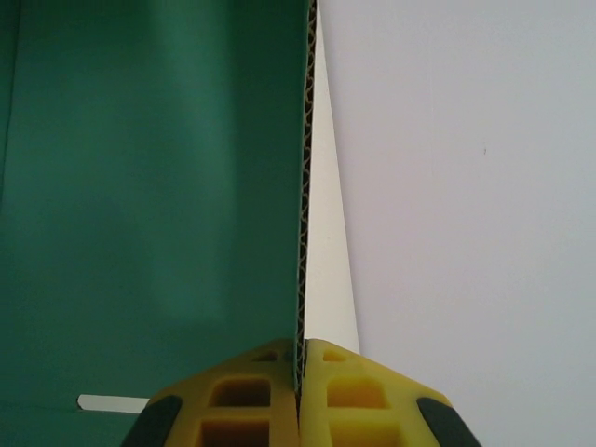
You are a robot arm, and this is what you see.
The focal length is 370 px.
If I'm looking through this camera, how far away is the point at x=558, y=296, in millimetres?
436 millimetres
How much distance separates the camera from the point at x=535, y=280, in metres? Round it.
0.44 metres
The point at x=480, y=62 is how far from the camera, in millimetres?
383 millimetres
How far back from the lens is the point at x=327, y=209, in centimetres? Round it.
44 centimetres
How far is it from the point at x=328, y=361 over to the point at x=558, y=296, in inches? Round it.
19 inches
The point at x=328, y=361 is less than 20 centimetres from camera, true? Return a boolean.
true
